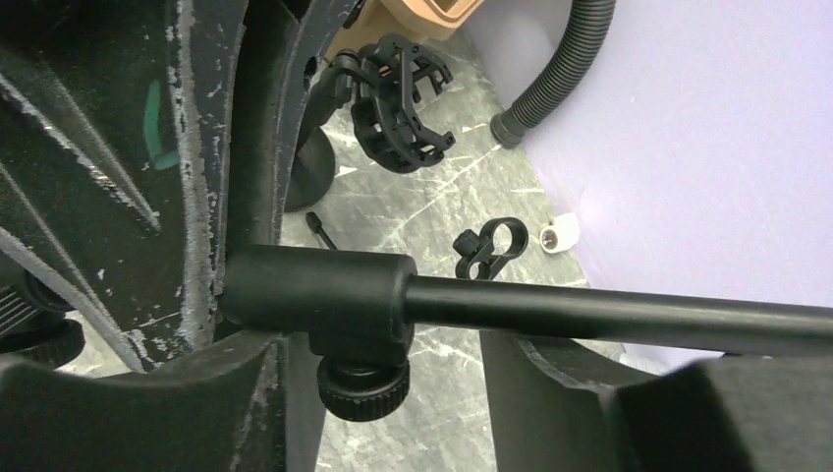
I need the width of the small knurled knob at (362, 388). 0.5 inches
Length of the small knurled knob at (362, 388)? 0.8 inches
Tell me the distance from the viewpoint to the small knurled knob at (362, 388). 3.7 inches
